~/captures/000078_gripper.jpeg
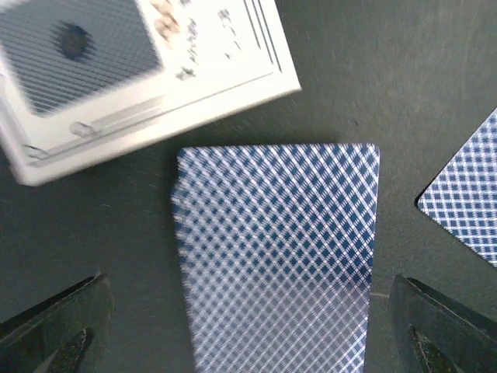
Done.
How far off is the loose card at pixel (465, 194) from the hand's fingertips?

~3.5 inches.

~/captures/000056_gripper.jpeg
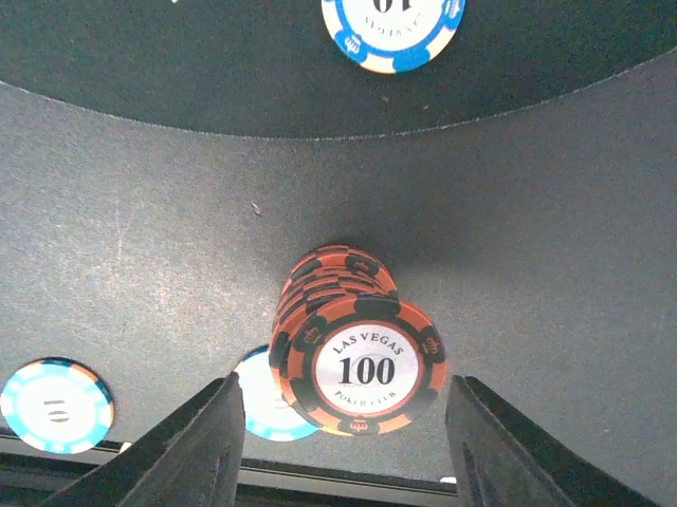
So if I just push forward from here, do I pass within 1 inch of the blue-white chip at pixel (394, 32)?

No.

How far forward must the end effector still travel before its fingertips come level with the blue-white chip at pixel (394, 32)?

~2.3 inches.

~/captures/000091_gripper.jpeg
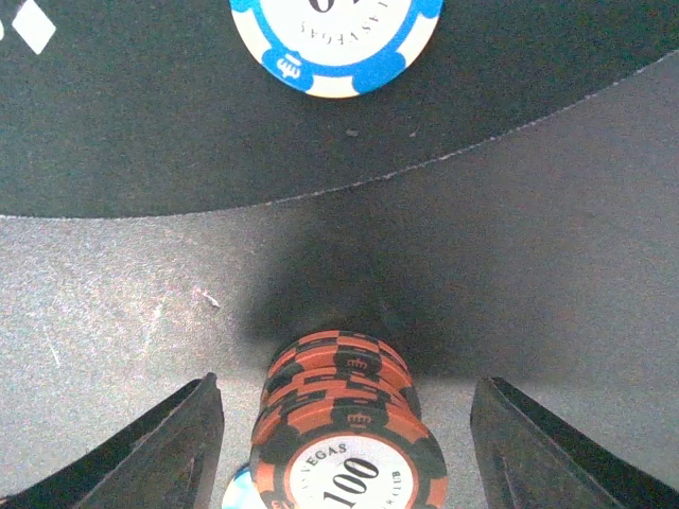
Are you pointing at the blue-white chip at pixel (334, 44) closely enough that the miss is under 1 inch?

No.

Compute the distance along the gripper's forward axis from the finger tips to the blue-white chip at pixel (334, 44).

~0.6 inches.

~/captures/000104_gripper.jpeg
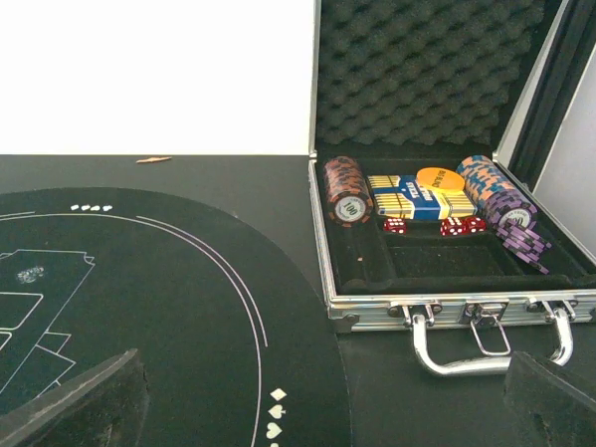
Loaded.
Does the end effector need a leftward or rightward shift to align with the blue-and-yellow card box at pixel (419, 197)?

Right.

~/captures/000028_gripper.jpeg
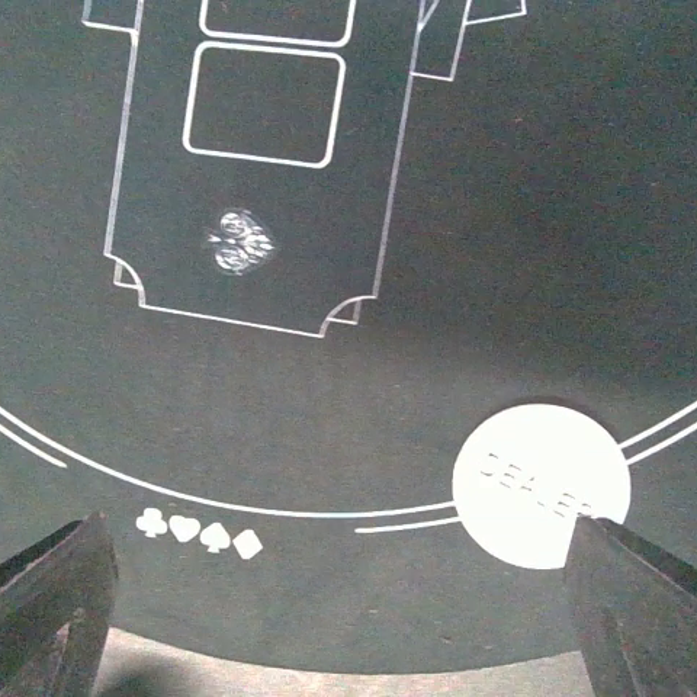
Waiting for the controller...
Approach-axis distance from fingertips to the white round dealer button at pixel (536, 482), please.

~2.3 inches.

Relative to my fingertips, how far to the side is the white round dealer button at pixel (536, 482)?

Right: 2.2 inches.

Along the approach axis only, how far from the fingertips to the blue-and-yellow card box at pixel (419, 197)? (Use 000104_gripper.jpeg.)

~10.7 inches.

